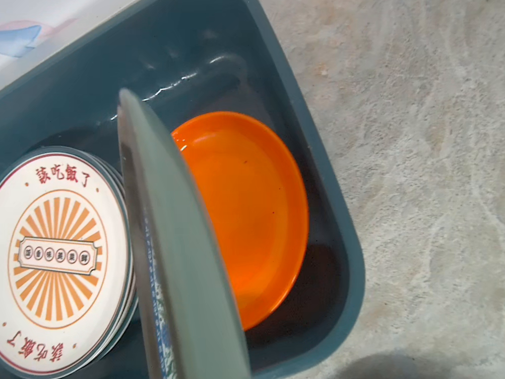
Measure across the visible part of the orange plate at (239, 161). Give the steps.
Physical size: about 12.8 cm
Edge pixels: (220, 111), (287, 293)
Apparent size = sqrt((287 - 220)^2 + (293 - 111)^2) = 194 px
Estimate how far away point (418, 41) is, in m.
0.252
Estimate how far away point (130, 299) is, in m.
0.259
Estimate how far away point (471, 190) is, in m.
0.231
